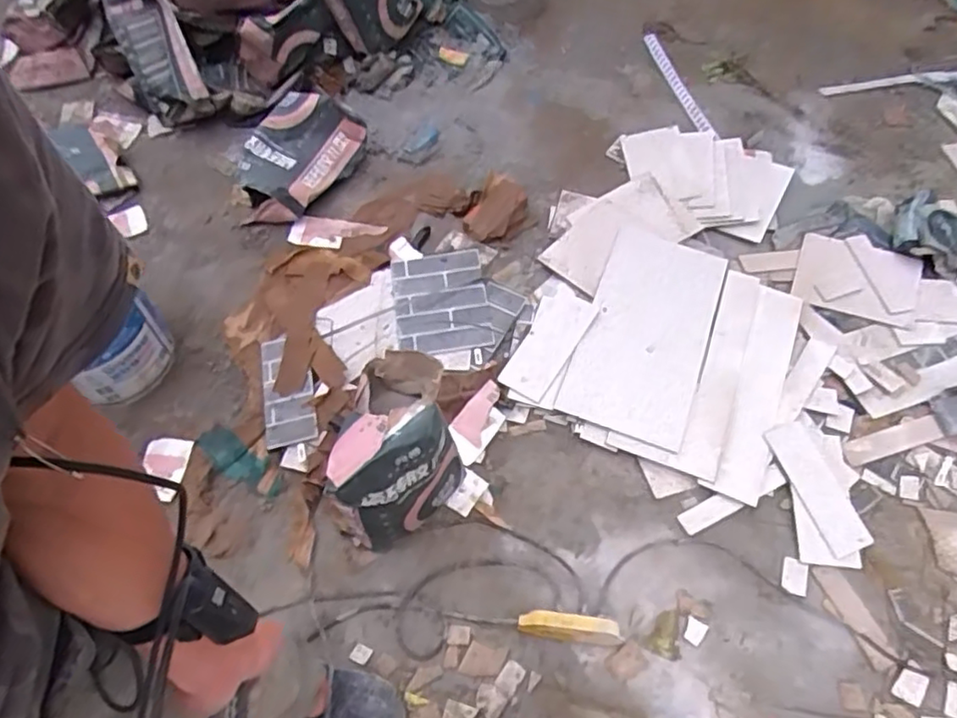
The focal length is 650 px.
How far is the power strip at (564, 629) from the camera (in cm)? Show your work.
Opposite edges: (517, 623), (623, 637)
True span ~ 21.6 cm
Span in pixels = sqrt((623 - 517)**2 + (637 - 623)**2) = 107 px
Depth = focal length * true span / span in pixels = 650 * 21.6 / 107 = 131.2 cm
